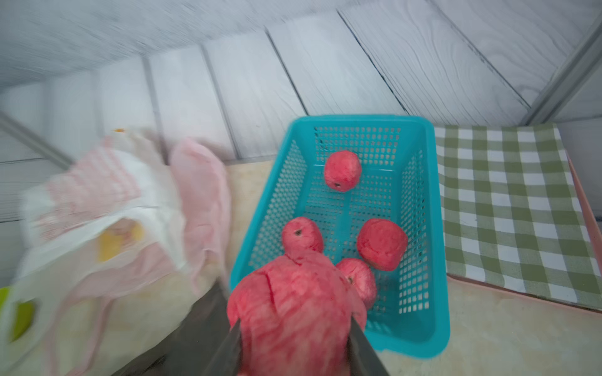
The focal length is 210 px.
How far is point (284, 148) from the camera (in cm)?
36.9
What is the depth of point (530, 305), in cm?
28.8
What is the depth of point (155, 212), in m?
0.330
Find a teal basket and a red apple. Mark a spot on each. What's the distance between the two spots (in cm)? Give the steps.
Teal basket: pixel (396, 192), depth ≈ 40.5 cm
Red apple: pixel (343, 166), depth ≈ 37.5 cm
Gap across the image ≈ 11.6 cm
Depth gap = 40.5 - 37.5 = 3.0 cm
Straight-line distance = √(gap across the image² + depth gap²) = √(11.6² + 3.0²) = 12.0 cm
